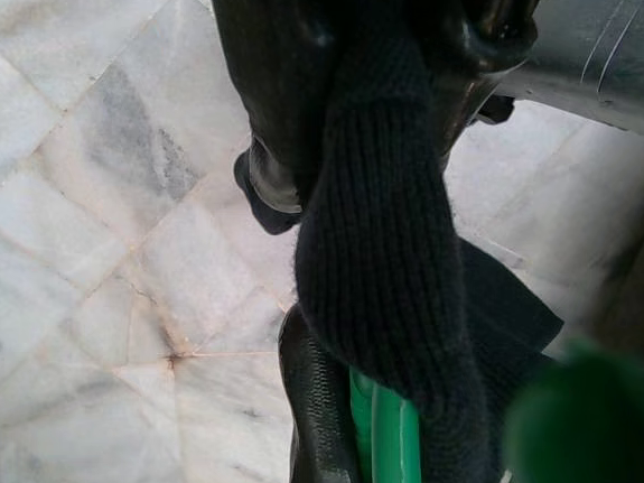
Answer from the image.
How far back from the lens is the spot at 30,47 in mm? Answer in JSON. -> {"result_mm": 707}
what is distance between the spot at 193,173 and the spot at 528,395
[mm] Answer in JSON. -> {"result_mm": 752}
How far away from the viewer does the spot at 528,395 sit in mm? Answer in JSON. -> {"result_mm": 102}
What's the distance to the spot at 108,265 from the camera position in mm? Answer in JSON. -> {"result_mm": 823}
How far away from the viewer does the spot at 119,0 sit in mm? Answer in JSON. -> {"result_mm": 697}
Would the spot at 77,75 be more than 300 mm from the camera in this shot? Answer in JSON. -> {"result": true}
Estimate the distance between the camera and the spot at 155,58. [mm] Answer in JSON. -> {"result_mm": 727}
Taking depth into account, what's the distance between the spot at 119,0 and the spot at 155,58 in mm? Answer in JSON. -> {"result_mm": 98}
